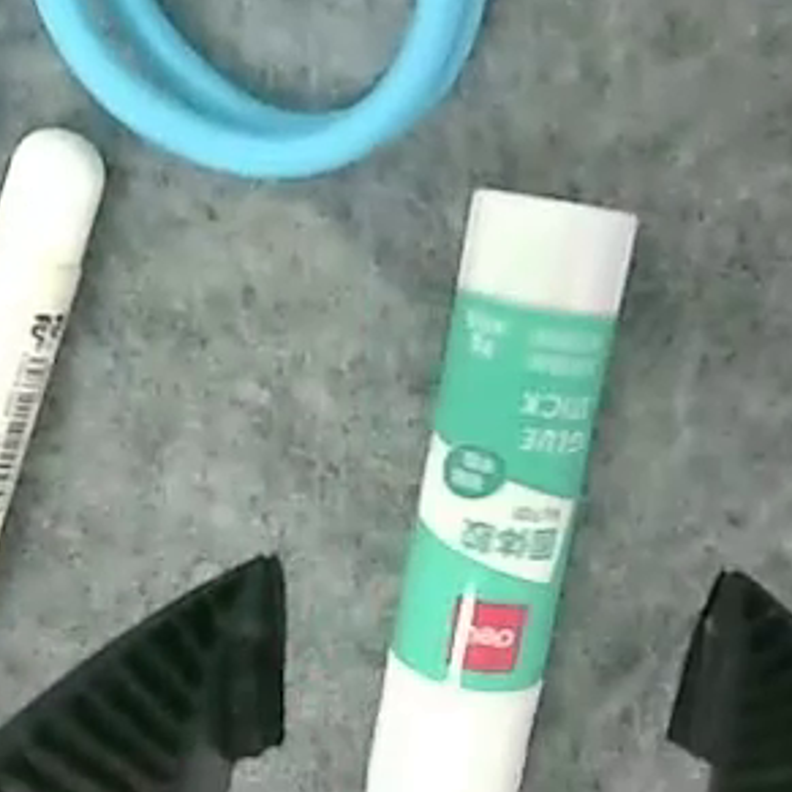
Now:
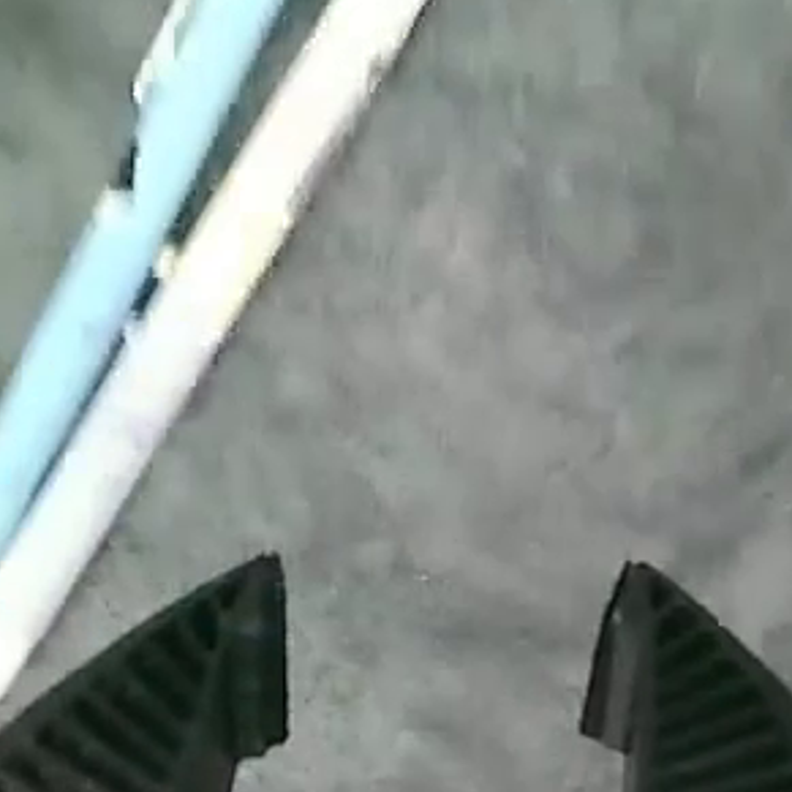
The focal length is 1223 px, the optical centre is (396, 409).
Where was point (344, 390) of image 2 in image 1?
hidden
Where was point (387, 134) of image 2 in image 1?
[100, 388]
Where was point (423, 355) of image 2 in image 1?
hidden
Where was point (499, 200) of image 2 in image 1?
[248, 432]
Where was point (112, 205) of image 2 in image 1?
out of view
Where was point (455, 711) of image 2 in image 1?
out of view
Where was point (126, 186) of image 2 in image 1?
out of view
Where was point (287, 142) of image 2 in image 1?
out of view
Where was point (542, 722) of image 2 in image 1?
out of view
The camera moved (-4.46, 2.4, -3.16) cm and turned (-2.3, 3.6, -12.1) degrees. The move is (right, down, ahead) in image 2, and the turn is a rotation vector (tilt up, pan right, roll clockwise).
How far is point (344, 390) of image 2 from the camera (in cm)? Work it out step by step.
In image 1: hidden, so can't triangulate
Depth by eye ≈ 19.5 cm
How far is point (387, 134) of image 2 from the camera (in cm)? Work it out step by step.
In image 1: (100, 388)
Lens distortion: small
Without the rotation = (100, 388) rotated by (2.3, -3.6, 12.1) degrees = (33, 267)
Shift in x = 33 - 387 = -354 px
Pixels from centre = 33 - 396 = -363 px
Depth = (focal length · move right - pixels from centre · move ahead) / shift = (1223 · (-4.46) - (-363) · (-3.16)) / (-354) = (-5454.58 - 1147.08) / (-354) = -6601.66 / (-354) = 18.6 cm
